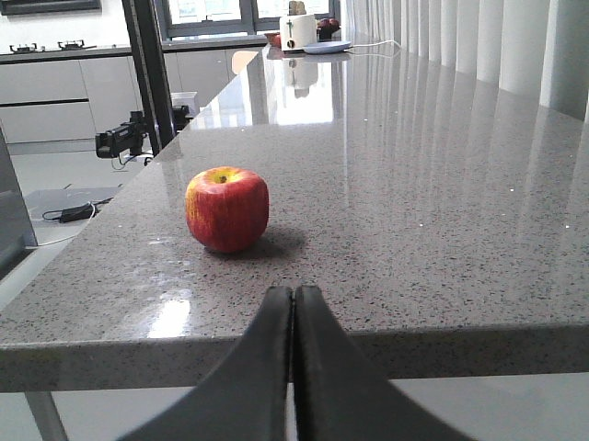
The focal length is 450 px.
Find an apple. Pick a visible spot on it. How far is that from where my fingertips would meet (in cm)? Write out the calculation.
Where the fingertips would meet: pixel (295, 313), depth ≈ 12.0 cm
Apple: pixel (227, 208), depth ≈ 35.7 cm
Forward = object depth - fingertip depth = 35.7 - 12.0 = 23.7 cm
Right of the fingertips ≈ -5.4 cm
Down from the fingertips ≈ -2.4 cm
Total distance = √(forward² + right² + down²) = √(23.7² + (-5.4)² + (-2.4)²) = 24.4 cm
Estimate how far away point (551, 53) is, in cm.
78.3
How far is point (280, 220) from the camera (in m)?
0.446
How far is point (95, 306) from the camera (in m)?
0.318
